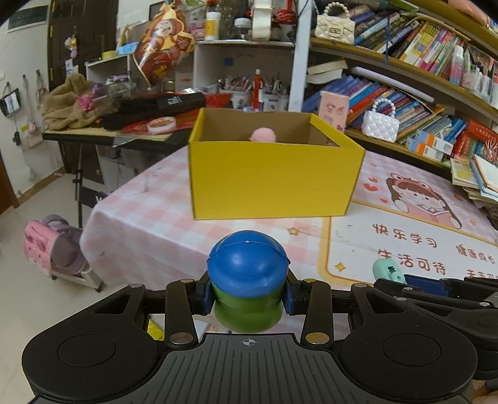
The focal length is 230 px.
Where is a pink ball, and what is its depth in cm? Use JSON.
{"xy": [263, 135], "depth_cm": 42.3}
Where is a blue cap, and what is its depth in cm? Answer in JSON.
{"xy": [248, 280], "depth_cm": 9.7}
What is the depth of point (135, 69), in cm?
71.3
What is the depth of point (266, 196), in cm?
31.7
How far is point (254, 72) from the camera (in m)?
0.92
